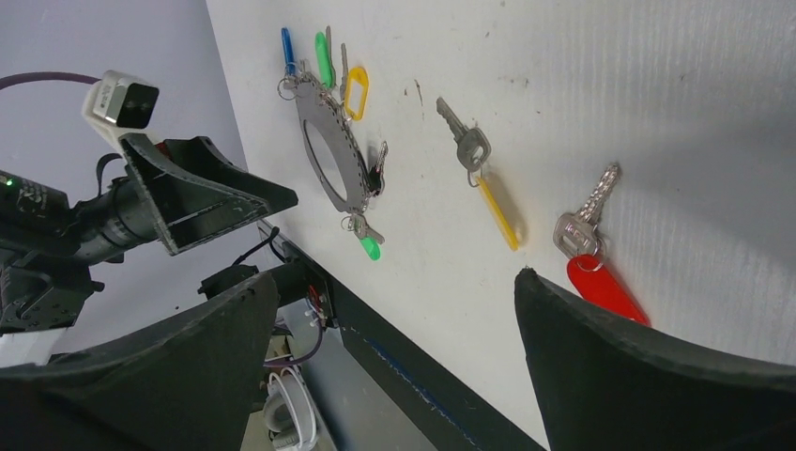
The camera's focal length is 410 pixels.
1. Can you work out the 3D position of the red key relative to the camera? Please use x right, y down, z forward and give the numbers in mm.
[97, 28, 197]
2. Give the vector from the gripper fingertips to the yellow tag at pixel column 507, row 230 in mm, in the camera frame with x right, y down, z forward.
[64, -17, 86]
